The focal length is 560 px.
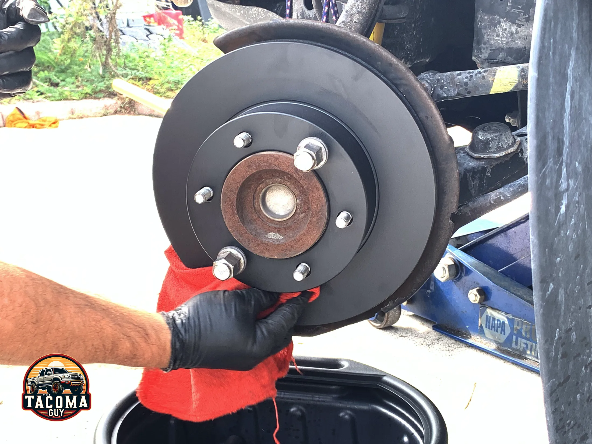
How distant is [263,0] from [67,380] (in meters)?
0.89

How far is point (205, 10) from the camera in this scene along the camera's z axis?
8273 millimetres

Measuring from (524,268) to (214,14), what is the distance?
107 centimetres

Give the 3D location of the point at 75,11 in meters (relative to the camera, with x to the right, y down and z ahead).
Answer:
(-2.45, -2.34, 6.17)

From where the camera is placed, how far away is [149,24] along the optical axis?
7.43 m

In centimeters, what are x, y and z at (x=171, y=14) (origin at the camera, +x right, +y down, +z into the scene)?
(-170, -283, 759)

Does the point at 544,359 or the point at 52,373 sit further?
the point at 52,373

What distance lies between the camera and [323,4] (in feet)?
2.96

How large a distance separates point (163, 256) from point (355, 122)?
171 cm

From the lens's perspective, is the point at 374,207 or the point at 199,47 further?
the point at 199,47

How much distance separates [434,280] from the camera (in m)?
1.57

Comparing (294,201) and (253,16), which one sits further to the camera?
(253,16)

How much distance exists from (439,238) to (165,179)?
420 millimetres

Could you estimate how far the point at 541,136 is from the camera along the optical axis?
0.53 m

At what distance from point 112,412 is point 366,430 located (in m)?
0.49

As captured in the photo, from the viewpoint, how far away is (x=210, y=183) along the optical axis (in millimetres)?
776

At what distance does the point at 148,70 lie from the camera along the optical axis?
6223 millimetres

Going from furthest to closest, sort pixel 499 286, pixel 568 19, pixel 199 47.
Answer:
pixel 199 47
pixel 499 286
pixel 568 19

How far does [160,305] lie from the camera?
94 centimetres

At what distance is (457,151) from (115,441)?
754 millimetres

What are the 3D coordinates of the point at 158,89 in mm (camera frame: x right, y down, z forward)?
(-1439, -1386, 5805)

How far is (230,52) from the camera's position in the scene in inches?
30.6

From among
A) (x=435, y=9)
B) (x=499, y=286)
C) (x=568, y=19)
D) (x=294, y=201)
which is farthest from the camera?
(x=499, y=286)
